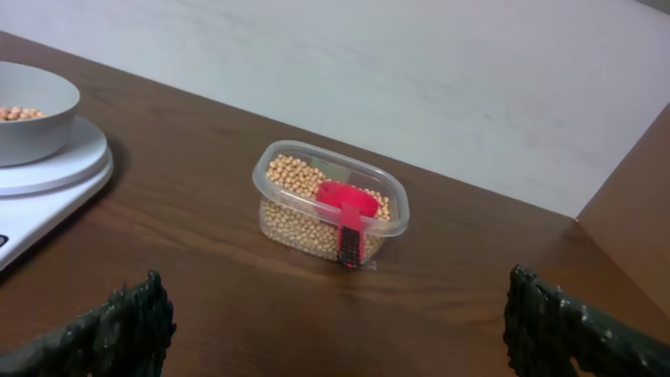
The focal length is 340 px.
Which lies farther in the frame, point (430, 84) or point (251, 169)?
point (430, 84)

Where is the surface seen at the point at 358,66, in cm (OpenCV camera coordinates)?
(4.4, -19.5, 55.1)

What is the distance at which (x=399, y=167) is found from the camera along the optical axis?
2.000ft

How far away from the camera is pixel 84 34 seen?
1.778ft

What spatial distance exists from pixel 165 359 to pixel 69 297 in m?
0.219

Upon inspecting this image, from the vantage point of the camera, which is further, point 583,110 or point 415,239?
point 583,110

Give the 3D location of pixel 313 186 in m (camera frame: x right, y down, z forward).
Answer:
(-0.019, 0.000, 0.370)

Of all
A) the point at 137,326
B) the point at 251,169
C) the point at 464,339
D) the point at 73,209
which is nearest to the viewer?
the point at 137,326

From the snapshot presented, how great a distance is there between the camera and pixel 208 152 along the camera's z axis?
1.514 feet

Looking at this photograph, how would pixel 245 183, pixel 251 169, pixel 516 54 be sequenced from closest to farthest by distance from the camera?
pixel 245 183 → pixel 251 169 → pixel 516 54

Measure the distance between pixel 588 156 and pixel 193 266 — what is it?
2.249ft

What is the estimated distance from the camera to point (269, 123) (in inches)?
23.65

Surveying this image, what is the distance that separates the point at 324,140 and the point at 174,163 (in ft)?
0.867

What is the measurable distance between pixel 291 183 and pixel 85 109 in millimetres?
326

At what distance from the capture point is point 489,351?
313 millimetres

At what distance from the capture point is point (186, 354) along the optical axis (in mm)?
234

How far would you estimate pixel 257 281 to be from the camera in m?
0.305

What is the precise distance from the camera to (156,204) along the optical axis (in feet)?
1.145

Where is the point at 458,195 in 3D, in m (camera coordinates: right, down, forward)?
(0.215, 0.015, 0.578)

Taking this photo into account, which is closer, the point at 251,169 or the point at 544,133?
the point at 251,169

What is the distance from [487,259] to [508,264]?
3.0 centimetres

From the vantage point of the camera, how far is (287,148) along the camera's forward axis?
1.251 ft

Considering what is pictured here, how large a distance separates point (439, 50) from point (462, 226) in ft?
0.907
